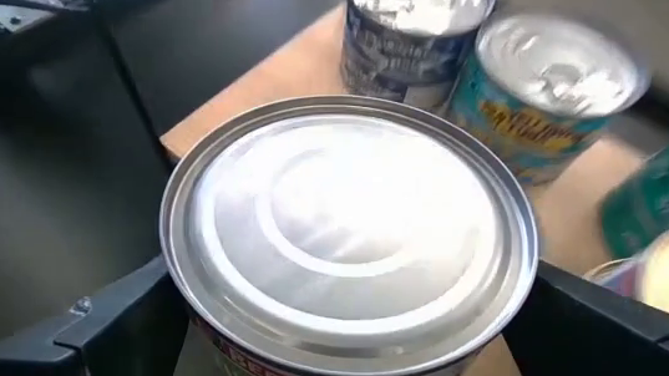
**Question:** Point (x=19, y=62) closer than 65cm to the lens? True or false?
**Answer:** true

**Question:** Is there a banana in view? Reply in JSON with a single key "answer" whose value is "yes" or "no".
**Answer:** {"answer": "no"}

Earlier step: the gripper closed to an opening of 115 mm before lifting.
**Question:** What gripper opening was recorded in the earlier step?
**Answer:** The recorded gripper opening was 115 mm.

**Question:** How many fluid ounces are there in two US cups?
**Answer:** There are 16 fluid ounces in two US cups.

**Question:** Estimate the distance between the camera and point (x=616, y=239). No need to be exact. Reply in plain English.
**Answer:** From the viewpoint of this photo, point (x=616, y=239) is 23cm away.

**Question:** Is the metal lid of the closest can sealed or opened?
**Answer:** Sealed

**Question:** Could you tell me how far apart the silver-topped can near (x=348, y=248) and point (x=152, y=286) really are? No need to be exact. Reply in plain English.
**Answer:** The 3D distance between the silver-topped can near (x=348, y=248) and point (x=152, y=286) comes to 4cm.

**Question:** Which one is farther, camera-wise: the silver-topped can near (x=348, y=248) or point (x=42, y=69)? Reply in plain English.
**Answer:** When the silver-topped can near (x=348, y=248) and point (x=42, y=69) are compared by camera distance, the farther is point (x=42, y=69).

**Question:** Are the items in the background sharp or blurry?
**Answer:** Somewhat blurry

